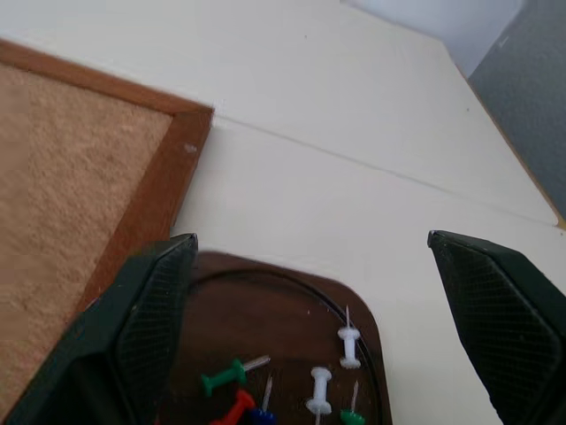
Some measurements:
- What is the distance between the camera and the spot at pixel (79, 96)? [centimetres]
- 17.6 cm
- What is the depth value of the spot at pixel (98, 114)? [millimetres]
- 172 mm
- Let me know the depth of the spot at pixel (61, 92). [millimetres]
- 173 mm
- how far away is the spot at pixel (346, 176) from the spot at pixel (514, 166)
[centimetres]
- 21.8 cm
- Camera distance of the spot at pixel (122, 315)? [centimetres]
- 6.1 cm
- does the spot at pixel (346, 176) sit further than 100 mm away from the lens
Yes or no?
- yes
